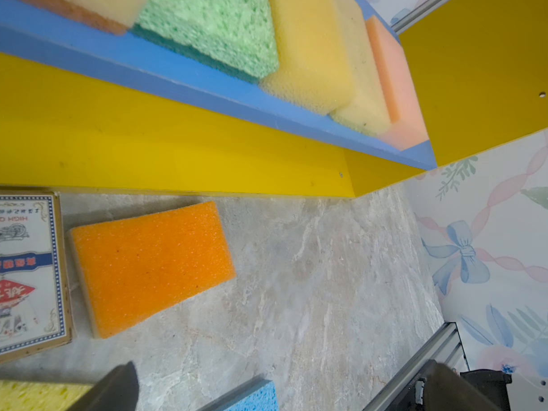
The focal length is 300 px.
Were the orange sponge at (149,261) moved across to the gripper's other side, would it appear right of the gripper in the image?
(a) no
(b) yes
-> (b)
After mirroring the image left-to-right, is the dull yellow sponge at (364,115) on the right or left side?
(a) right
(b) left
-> (b)
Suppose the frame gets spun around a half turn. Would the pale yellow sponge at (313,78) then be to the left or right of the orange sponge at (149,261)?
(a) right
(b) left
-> (b)
